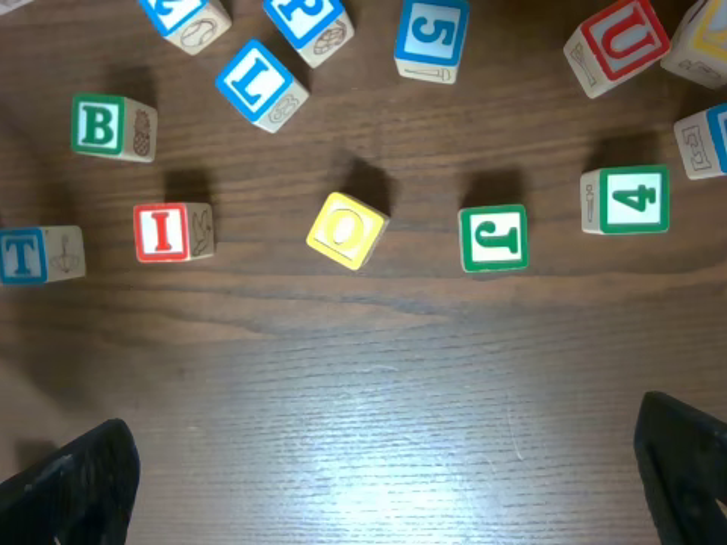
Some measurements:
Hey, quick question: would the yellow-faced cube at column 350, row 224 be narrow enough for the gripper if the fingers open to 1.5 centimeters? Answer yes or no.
No.
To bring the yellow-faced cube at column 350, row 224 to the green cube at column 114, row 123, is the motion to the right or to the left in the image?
left
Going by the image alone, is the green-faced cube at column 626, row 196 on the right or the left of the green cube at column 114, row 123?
right
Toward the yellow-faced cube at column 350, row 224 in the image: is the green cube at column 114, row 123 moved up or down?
down
